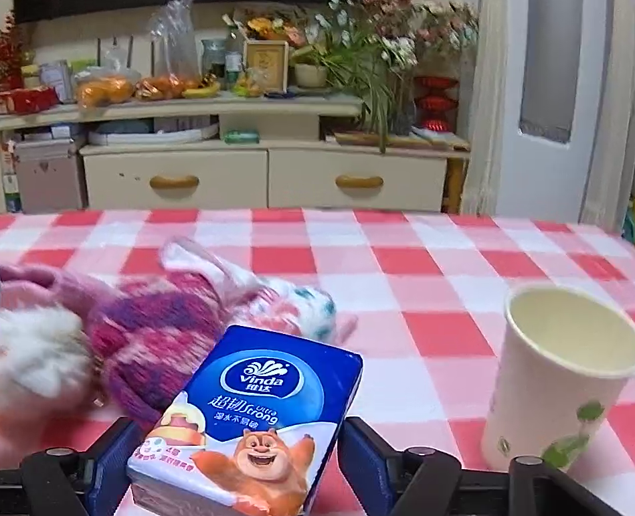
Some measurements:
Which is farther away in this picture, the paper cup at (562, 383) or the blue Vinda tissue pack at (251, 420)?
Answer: paper cup
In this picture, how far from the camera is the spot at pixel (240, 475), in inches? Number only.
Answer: 4.2
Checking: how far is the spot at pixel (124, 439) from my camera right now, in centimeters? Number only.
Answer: 11.3
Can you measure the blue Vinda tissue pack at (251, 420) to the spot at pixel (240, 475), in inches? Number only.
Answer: 0.7
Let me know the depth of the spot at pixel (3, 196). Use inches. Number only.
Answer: 51.3
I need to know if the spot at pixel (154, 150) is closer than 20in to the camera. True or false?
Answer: false
